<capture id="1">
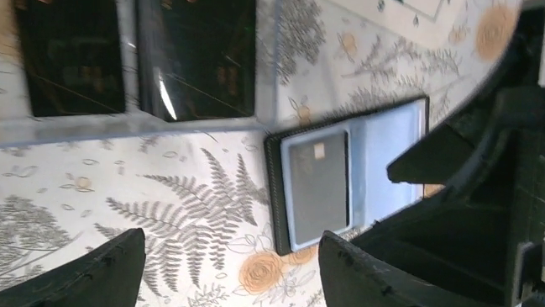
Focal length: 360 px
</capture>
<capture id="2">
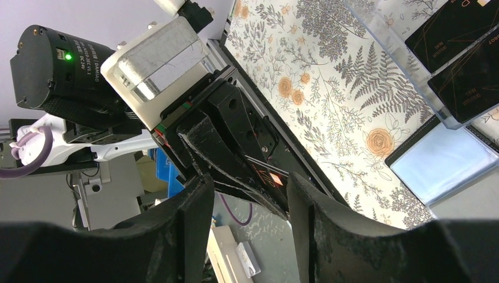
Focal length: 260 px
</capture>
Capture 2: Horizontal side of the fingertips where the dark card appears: right
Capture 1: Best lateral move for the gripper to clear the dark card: right.
